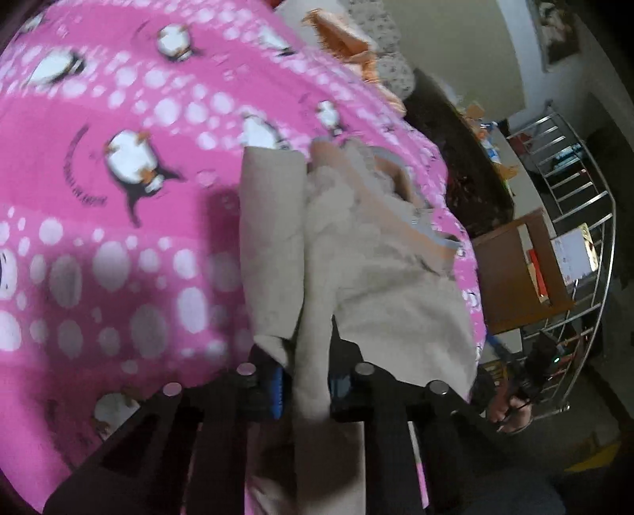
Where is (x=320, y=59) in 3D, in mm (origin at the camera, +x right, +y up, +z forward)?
(27, 352, 323)

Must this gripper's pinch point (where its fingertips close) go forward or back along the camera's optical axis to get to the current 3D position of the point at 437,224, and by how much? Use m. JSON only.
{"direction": "forward", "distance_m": 0.354}

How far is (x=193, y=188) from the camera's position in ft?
0.42

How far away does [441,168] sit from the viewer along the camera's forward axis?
0.71 m

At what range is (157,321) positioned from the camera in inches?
3.65

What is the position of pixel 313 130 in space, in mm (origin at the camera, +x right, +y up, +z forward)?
(8, 137, 235)

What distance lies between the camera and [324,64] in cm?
31.4

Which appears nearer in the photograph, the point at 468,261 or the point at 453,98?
the point at 468,261

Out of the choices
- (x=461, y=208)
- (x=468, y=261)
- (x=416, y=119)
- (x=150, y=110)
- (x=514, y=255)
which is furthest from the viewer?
(x=416, y=119)

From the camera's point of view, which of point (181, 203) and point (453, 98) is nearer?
point (181, 203)

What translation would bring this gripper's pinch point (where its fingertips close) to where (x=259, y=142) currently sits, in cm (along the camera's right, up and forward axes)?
(-3.7, 13.0, 5.0)

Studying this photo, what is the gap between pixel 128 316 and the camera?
0.08 m

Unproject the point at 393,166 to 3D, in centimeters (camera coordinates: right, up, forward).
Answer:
(11.6, 12.2, 29.0)

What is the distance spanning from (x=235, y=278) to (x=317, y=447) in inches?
3.71

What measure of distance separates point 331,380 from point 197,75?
0.746 ft

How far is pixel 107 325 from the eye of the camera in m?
0.07

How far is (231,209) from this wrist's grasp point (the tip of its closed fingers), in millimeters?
80

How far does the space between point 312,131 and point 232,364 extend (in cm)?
22.9

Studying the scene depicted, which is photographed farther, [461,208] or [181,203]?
[461,208]

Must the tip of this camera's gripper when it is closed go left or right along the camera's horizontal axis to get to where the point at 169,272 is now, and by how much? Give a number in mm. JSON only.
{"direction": "left", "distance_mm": 65}

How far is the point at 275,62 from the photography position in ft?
0.62

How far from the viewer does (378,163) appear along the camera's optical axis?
278 mm

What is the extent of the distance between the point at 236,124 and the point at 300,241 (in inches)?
4.81

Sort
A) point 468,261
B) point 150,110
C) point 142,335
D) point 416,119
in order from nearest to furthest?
point 142,335, point 150,110, point 468,261, point 416,119

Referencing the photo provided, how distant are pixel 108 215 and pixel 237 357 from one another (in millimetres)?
96

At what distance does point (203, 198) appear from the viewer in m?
0.13

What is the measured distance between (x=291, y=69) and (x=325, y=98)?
0.179 ft
